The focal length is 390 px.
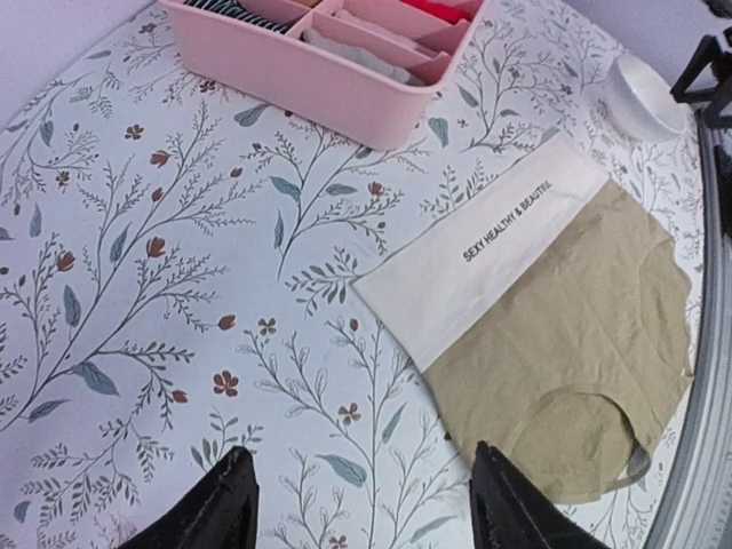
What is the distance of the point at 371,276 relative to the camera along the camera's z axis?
0.265 m

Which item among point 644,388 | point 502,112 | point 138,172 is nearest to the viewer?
point 138,172

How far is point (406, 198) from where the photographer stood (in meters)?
0.291

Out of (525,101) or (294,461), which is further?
(525,101)

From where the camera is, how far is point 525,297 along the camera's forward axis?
11.09 inches

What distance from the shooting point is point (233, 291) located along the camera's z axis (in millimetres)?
244

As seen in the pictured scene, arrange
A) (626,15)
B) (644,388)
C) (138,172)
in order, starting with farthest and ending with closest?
(626,15) → (644,388) → (138,172)

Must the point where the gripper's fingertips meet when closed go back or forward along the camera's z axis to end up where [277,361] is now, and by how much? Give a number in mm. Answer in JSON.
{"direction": "forward", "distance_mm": 142}

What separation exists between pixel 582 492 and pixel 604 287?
0.177m

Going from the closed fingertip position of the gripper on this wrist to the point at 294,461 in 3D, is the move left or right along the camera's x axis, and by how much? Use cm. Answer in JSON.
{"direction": "left", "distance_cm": 4.2}

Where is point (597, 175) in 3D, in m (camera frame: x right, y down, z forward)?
(0.244, -0.097, 0.347)

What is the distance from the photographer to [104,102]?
271 millimetres

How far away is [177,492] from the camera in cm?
19.6

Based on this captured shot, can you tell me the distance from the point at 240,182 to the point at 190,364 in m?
0.132

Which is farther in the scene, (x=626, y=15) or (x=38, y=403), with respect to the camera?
(x=626, y=15)

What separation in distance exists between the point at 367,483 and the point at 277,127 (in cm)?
26.6

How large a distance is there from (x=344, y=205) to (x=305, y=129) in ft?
0.243

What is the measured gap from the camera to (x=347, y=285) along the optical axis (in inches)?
10.24

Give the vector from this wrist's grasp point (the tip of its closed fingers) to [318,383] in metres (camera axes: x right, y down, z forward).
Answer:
(-0.028, 0.020, 0.142)

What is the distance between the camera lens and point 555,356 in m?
0.270

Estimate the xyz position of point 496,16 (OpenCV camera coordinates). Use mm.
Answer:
(174, -328, 413)

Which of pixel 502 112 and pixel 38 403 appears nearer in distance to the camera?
pixel 38 403

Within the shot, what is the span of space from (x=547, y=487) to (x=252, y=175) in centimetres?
32.0

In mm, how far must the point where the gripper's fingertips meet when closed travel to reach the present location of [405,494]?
161

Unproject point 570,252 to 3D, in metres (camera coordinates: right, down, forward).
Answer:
(0.180, -0.015, 0.306)

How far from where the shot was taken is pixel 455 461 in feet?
0.768

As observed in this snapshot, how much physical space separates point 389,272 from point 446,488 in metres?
0.154
